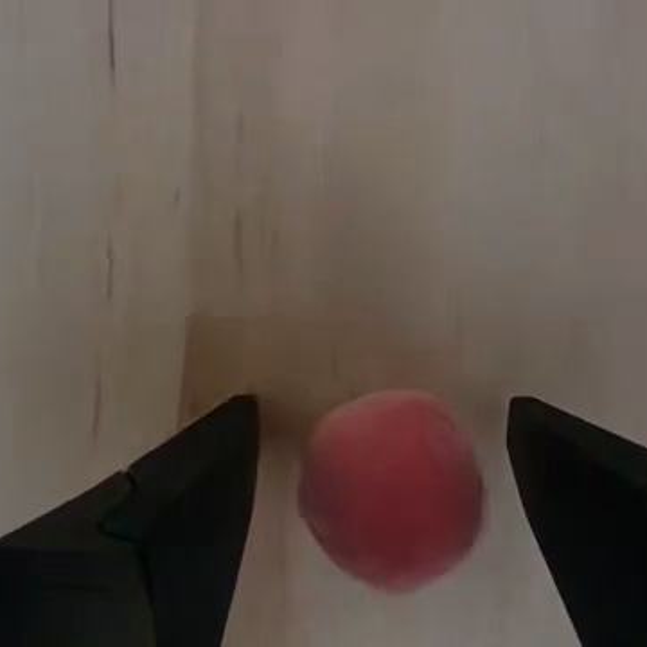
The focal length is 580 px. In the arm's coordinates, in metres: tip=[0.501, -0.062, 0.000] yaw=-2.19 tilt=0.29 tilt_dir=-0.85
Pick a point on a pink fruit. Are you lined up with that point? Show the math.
Pink fruit: pixel (394, 486)
Going straight down, the gripper lands at: (387, 431)
Gap right in the image ≈ -0.001 m
Gap up in the image ≈ -0.003 m
Image right, in the arm's axes = (cos(yaw), sin(yaw)) = (cos(-2.19), sin(-2.19)) = (-0.580, -0.814)
Image up, in the arm's axes = (-sin(yaw), cos(yaw)) = (0.814, -0.580)
Move = gap right * image right + gap up * image up = -0.001 * (-0.580, -0.814) + (-0.003) * (0.814, -0.580) = (-0.002, 0.003) m
Goal = tip + move = (0.501, -0.062) + (-0.002, 0.003) = (0.499, -0.059) m
Length of the move = sqrt((-0.002)^2 + 0.003^2) = 0.004 m
Lined up (within 0.02 m)? 0.004 < 0.02, so yes
